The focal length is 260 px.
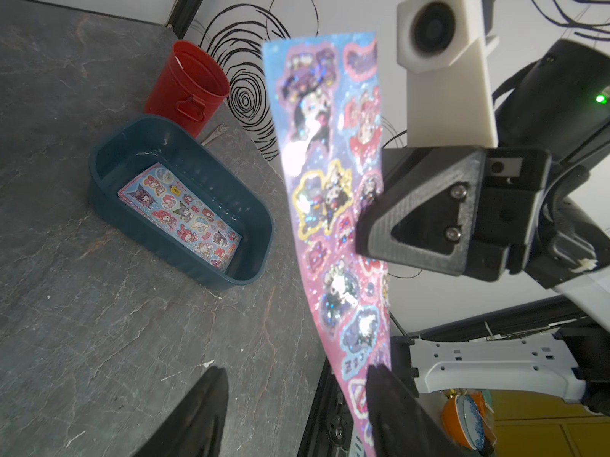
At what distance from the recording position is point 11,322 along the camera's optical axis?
8.51 inches

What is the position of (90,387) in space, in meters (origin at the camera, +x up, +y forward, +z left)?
(-0.144, 0.237, 0.207)

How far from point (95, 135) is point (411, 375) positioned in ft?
1.844

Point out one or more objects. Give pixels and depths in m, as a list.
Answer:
- teal storage box (186, 259): 0.313 m

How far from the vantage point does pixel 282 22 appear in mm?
548

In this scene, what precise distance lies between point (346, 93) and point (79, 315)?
321mm

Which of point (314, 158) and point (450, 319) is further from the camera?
point (450, 319)

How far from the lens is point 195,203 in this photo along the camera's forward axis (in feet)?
1.346

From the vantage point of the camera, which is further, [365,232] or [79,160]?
[79,160]

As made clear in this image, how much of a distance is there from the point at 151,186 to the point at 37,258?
15.0 cm

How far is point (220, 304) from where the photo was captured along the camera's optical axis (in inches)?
14.89

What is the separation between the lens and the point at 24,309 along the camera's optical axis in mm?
225

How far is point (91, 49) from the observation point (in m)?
0.395

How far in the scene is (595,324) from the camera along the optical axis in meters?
0.341

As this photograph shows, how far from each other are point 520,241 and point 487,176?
0.036 metres

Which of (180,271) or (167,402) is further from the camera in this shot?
(180,271)

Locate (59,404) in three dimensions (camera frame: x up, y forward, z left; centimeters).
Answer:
(-14.7, 21.7, 21.9)

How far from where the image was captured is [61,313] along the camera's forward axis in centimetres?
24.3
